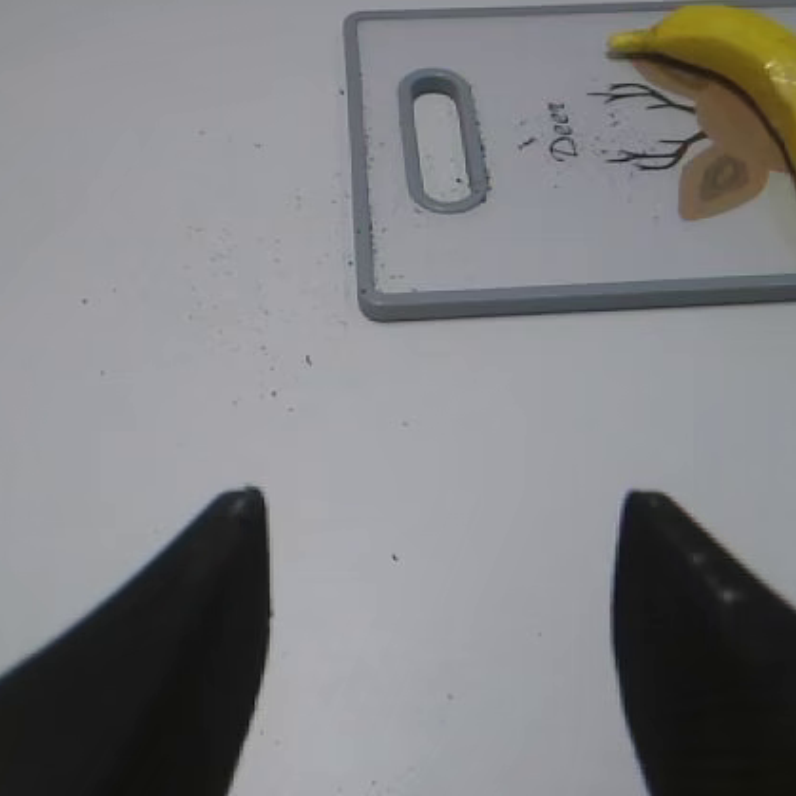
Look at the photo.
How far the fingers are from the banana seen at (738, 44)? Measure in m.
Answer:
0.439 m
Depth of the cutting board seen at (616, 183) from the viewer? Measure in m.
Answer:
0.465 m
Relative to my fingertips, how far to the side is the cutting board? Measure in m.
Answer:
right 0.092 m
